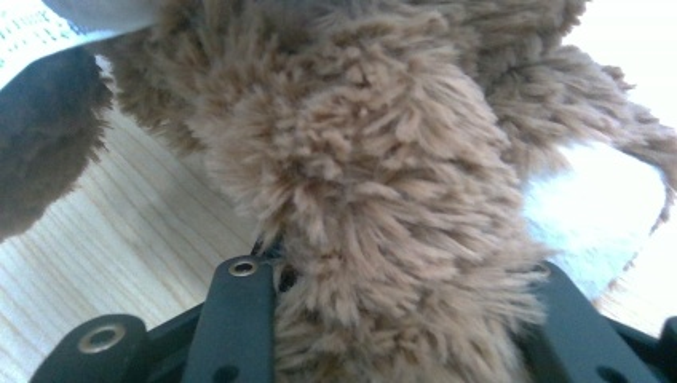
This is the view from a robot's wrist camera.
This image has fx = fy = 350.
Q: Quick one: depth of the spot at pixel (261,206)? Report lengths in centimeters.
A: 7.4 cm
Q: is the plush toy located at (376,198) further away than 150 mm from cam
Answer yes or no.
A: No
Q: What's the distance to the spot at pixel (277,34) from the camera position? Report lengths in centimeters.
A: 7.5 cm
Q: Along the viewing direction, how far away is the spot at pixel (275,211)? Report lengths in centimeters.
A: 7.3 cm
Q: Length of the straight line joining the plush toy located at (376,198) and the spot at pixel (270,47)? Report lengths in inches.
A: 1.6 in
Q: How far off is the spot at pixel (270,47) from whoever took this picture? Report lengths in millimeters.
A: 75 mm
